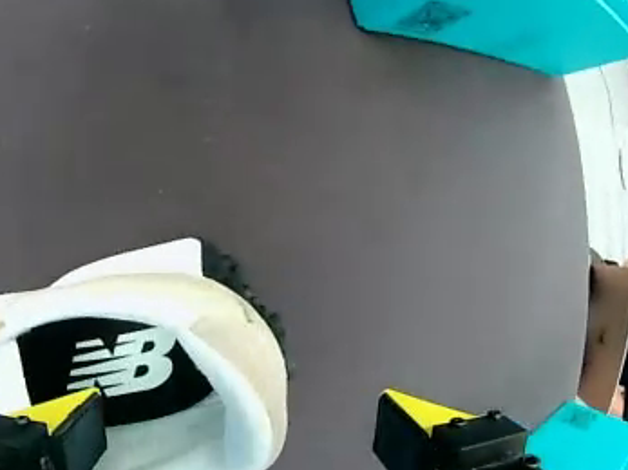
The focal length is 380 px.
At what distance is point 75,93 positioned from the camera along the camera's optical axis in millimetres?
165

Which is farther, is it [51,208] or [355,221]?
[355,221]

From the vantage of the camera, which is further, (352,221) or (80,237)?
(352,221)

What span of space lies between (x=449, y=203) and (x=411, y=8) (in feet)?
0.466

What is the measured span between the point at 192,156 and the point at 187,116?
2.3 centimetres

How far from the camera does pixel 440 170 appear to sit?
27.2 centimetres

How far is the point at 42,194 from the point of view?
0.522 feet

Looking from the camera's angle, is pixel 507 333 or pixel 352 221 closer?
pixel 352 221

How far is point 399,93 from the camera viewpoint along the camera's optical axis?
0.256 m

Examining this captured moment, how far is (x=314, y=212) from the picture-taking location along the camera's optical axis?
226 mm

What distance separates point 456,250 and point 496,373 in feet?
0.444

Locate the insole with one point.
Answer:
[116,362]

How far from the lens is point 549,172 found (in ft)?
1.144

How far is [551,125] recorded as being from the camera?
356mm

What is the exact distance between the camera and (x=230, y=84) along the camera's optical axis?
0.204 m

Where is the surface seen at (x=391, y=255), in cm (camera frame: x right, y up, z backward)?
(5.2, -1.3, -25.2)

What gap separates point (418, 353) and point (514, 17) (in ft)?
0.846

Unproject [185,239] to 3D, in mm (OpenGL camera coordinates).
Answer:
(-65, -2, -186)
